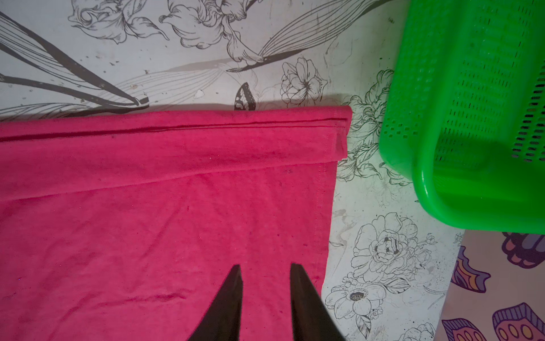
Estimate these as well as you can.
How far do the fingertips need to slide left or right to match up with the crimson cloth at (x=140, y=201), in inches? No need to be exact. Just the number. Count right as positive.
-6

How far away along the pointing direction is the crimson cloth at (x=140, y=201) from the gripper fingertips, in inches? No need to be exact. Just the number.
4

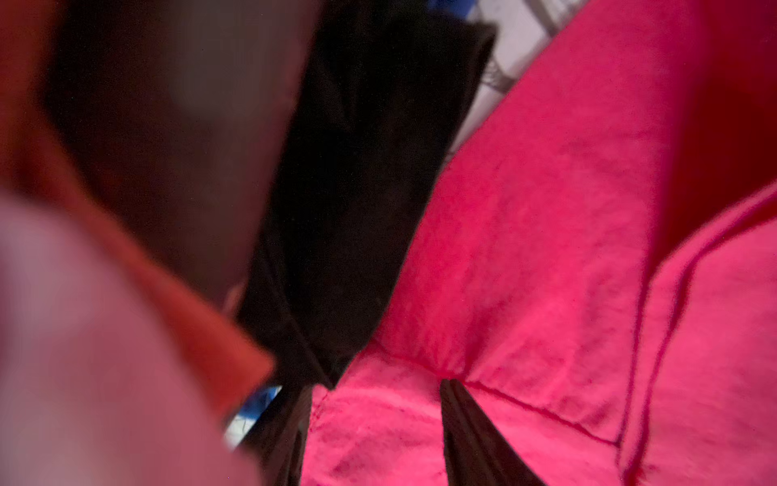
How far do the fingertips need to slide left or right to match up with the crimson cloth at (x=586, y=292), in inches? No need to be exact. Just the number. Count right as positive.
+3

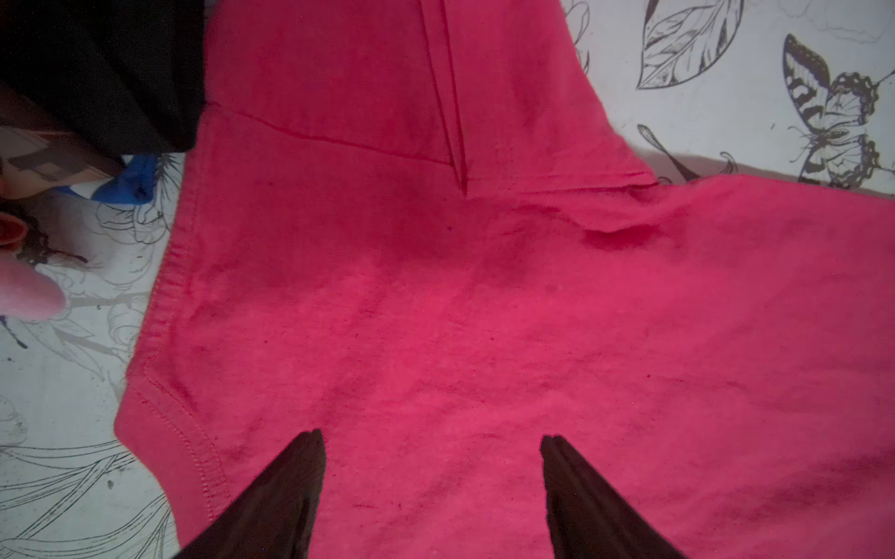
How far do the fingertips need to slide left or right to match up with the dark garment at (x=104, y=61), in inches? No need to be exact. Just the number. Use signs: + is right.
-4

